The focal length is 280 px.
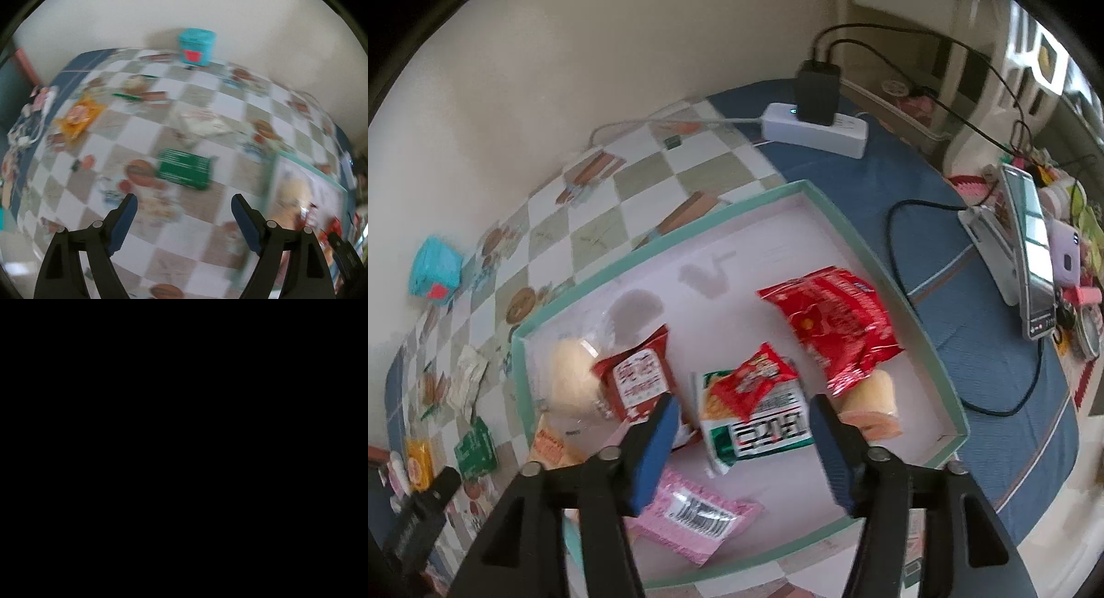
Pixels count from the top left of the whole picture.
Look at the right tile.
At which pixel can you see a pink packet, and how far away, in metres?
[690,511], 0.128 metres

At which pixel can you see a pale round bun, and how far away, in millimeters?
[570, 377], 160 millimeters

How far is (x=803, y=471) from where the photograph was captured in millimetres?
164

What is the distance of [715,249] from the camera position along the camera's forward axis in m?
0.224

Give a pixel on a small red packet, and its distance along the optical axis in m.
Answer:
[758,377], 0.151 m

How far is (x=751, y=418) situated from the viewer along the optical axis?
0.153m

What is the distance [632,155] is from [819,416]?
0.348m

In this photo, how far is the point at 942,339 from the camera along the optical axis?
0.181 m

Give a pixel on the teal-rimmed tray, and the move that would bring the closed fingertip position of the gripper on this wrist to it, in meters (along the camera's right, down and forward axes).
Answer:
[883, 281], offset (0.097, -0.066, 0.047)

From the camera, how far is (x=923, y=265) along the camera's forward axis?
0.663 feet

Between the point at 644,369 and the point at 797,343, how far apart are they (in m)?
0.103

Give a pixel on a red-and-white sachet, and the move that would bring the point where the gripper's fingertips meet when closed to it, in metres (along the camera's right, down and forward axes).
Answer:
[636,377], offset (-0.067, -0.003, 0.041)

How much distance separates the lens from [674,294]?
0.705ft

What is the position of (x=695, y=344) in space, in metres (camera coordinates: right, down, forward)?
(-0.033, 0.014, 0.200)

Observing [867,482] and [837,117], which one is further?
[837,117]

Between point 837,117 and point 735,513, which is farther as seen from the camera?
point 837,117

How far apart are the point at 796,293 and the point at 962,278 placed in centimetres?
17.0

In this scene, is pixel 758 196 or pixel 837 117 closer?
pixel 758 196

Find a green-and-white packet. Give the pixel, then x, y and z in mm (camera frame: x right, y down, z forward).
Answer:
(758, 429), at (10, 58, 151)

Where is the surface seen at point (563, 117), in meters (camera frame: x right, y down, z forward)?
(-0.238, -0.279, 0.247)

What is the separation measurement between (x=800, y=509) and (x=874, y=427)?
0.074 m

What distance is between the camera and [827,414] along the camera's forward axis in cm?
9.4

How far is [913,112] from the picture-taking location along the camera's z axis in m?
0.279
